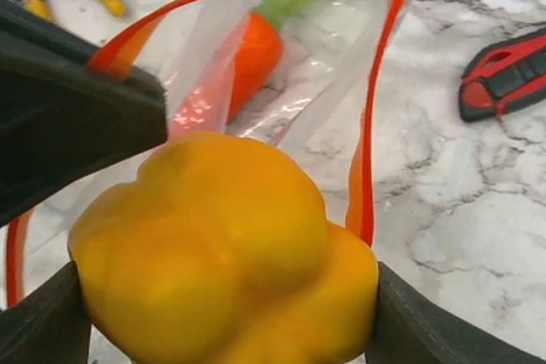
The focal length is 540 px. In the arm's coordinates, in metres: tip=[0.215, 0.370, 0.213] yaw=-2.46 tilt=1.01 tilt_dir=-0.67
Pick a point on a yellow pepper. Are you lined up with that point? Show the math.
Yellow pepper: at (220, 277)
Going straight down, the gripper lands at: (351, 267)
Offset right in the picture ≈ 0.013 m (measured in the arm's xy plane; from this camera angle, the point appears left of the landing spot)
Offset up in the picture ≈ 0.001 m
Picture right, in the arm's axes = (cos(yaw), sin(yaw)) = (cos(-2.46), sin(-2.46)) = (-0.777, -0.630)
Picture up, in the arm's axes = (-sin(yaw), cos(yaw)) = (0.630, -0.777)
Move = offset right × picture right + offset up × picture up = 0.013 × (-0.777, -0.630) + 0.001 × (0.630, -0.777) = (-0.009, -0.009) m
New position = tip + move = (0.215, 0.370) + (-0.009, -0.009) = (0.206, 0.361) m
Length of the move = √((-0.009)² + (-0.009)²) = 0.013 m
Lined up (within 0.02 m)? 0.013 < 0.02, so yes
